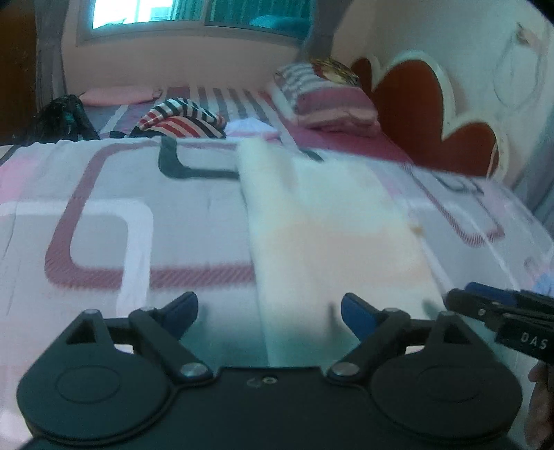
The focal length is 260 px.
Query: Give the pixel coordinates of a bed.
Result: [104, 215]
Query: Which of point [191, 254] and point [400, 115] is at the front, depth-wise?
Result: point [191, 254]
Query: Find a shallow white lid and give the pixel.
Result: Shallow white lid not visible
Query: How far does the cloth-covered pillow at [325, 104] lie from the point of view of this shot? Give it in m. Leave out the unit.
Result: 1.185
